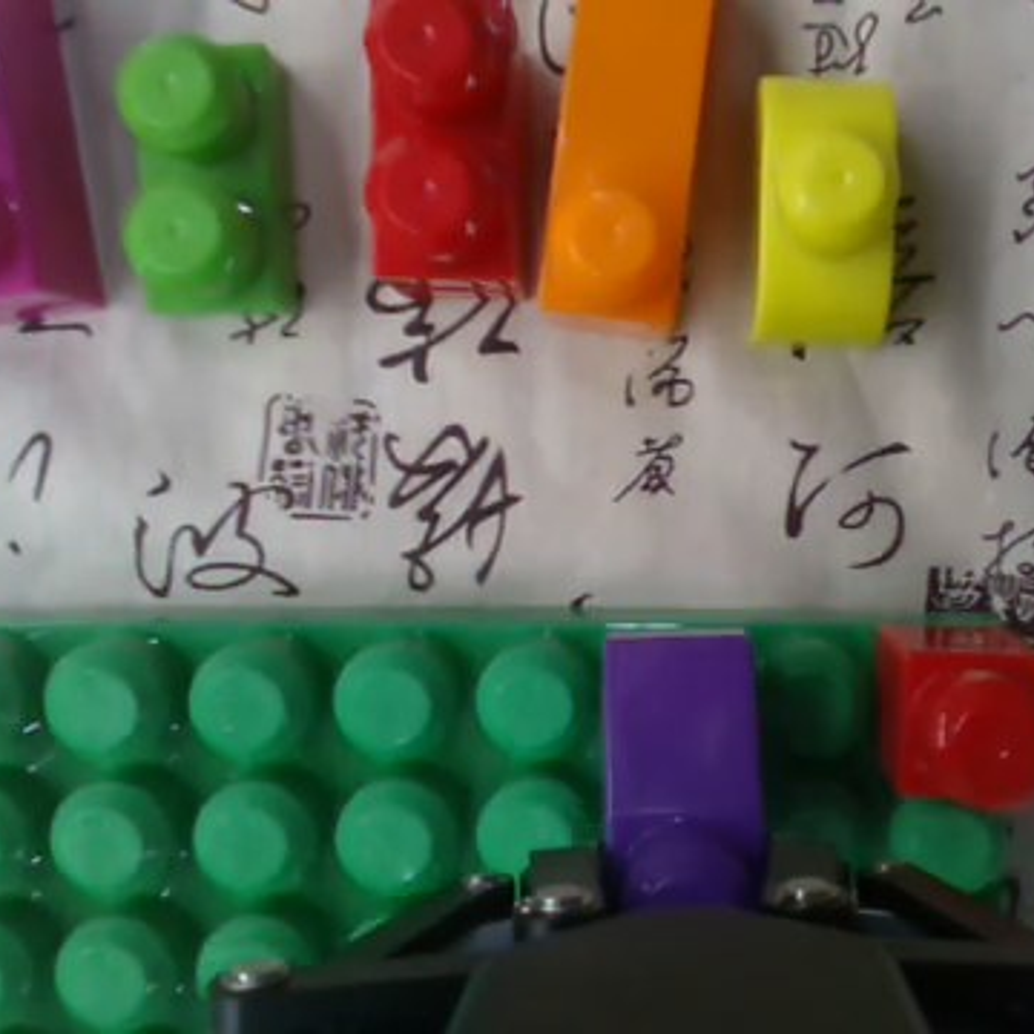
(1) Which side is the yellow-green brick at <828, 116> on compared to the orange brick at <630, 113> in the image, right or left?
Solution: right
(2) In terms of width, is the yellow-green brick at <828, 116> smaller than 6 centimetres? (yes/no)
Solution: yes
